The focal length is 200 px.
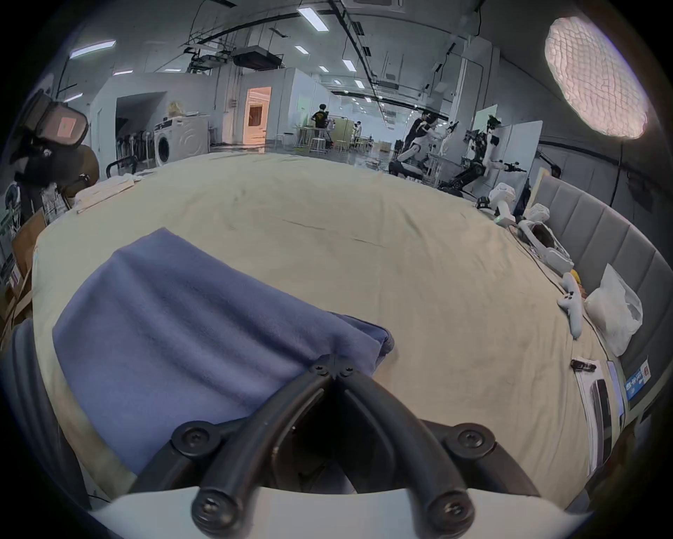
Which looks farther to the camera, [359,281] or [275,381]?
[359,281]

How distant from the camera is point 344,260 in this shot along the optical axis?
8.95 inches

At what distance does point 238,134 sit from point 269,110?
4.638ft

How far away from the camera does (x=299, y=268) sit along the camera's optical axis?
0.202m

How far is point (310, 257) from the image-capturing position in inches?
8.75

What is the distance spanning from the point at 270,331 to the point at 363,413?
7.6 centimetres

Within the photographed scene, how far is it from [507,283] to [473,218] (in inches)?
15.15

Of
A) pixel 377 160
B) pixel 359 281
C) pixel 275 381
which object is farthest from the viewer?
pixel 377 160

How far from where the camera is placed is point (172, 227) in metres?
0.226

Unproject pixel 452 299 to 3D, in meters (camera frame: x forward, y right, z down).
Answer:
(0.205, 0.134, 0.035)

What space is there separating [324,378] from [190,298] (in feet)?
0.359

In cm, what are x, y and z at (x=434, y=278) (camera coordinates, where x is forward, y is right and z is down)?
(23.2, 12.3, 1.1)

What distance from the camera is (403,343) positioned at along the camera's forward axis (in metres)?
0.151

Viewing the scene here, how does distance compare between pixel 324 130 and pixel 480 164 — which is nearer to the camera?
pixel 480 164

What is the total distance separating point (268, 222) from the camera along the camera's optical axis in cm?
27.3

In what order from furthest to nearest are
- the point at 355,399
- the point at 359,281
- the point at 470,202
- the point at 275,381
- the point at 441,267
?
the point at 470,202
the point at 441,267
the point at 359,281
the point at 275,381
the point at 355,399

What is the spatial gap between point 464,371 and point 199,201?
18.13 inches

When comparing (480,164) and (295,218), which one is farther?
(480,164)

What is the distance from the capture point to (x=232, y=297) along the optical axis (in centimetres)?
12.1

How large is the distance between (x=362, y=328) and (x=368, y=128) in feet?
23.464

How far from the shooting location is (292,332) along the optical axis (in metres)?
0.116

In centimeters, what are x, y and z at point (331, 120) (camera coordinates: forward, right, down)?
(535.5, -18.1, -490.6)

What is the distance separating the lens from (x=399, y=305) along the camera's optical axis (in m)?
0.184
